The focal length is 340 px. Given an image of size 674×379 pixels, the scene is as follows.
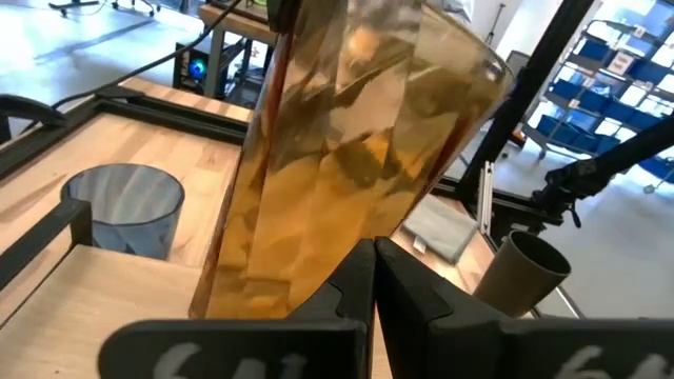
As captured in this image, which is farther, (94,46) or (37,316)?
(94,46)

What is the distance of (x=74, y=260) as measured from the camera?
0.185 metres

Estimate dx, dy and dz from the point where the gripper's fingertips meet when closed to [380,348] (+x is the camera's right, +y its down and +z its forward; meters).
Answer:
(0.014, 0.075, 0.095)

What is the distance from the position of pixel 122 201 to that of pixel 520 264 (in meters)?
0.431

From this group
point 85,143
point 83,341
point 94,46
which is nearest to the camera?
point 83,341

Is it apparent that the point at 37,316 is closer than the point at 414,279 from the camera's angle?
No

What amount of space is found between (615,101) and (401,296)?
16.148ft

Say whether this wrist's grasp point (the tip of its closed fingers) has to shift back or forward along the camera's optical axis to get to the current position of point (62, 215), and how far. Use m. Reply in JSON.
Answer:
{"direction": "forward", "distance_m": 0.060}

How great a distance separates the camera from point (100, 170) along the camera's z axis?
302 mm

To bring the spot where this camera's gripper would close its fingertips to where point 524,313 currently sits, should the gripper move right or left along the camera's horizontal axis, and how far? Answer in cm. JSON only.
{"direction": "right", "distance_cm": 22.4}

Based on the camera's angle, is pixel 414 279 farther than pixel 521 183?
No

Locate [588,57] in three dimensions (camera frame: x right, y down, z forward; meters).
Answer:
(2.776, -1.524, 3.785)

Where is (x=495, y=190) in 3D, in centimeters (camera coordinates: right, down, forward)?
(37.8, -0.8, 83.1)

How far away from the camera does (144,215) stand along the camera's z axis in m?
0.320

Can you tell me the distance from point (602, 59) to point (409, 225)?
4478 mm

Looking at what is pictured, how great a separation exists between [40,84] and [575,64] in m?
4.940

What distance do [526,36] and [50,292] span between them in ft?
14.615

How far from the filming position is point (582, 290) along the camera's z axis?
7.168 feet

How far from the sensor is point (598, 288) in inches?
88.62

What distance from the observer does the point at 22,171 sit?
0.422 m

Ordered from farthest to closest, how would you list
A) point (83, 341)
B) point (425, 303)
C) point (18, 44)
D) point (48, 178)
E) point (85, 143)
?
point (18, 44), point (85, 143), point (48, 178), point (83, 341), point (425, 303)

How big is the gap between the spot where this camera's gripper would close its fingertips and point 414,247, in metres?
0.468

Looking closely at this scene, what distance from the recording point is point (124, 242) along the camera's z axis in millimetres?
272

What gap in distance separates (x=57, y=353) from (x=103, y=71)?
3.076m

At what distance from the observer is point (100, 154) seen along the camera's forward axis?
0.499 meters

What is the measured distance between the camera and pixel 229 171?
22.50 inches

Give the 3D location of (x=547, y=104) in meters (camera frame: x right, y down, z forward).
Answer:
(2.428, -1.041, 3.980)
